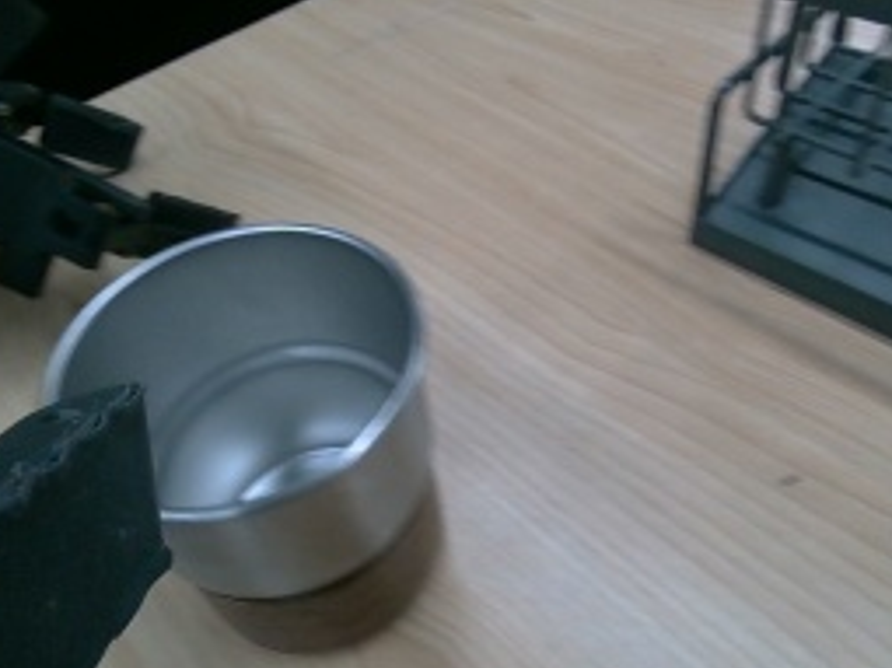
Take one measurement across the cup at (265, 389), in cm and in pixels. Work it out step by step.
Actual size ~ 10.8 cm
Edge pixels: (162, 253), (417, 590)
Size in the image = sqrt((417 - 162)**2 + (590 - 253)**2) = 423 px
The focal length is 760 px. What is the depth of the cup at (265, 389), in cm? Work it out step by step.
Depth = focal length * actual size / size in the image = 760 * 10.8 / 423 = 19.4 cm
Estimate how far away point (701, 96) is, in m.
0.348
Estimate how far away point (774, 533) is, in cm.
20.6
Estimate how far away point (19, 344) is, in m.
0.283
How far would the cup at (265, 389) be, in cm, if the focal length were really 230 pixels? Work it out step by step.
Depth = focal length * actual size / size in the image = 230 * 10.8 / 423 = 5.9 cm
